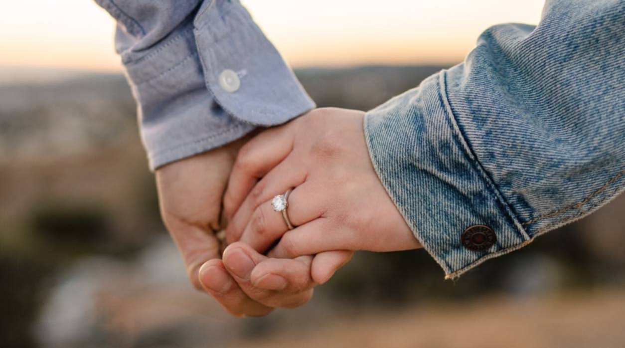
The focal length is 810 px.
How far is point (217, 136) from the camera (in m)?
0.441
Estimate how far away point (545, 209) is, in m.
0.375
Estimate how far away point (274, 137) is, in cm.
44.1
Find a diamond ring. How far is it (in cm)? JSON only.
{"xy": [282, 206], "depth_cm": 42.9}
